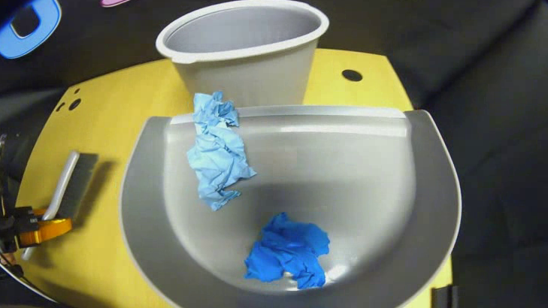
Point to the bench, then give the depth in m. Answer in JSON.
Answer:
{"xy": [119, 119], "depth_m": 0.333}

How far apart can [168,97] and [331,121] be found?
0.921 ft

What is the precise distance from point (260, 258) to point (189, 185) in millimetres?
78

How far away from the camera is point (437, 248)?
0.100 m

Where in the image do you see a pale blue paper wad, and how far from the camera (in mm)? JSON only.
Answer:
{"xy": [217, 149], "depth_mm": 171}

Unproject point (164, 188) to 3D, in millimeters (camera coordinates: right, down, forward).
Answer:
(-83, 26, 166)

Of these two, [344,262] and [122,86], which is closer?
[344,262]

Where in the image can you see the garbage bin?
[243,50]

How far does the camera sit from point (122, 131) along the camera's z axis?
0.318 meters

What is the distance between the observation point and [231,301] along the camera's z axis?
0.358 ft

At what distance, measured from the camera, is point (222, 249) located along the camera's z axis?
14.3 centimetres

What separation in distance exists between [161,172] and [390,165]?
0.564 feet

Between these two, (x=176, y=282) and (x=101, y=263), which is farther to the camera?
(x=101, y=263)

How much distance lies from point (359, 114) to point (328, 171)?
0.180ft

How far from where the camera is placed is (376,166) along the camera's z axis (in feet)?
0.532

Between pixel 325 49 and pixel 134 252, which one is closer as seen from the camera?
pixel 134 252

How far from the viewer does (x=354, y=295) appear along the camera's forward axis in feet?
0.349

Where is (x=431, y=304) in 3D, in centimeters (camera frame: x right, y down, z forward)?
(17.8, 18.0, 17.3)

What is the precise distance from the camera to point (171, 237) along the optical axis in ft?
0.465

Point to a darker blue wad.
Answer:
(286, 251)

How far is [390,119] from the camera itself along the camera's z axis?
17.1cm

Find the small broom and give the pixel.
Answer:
(71, 183)
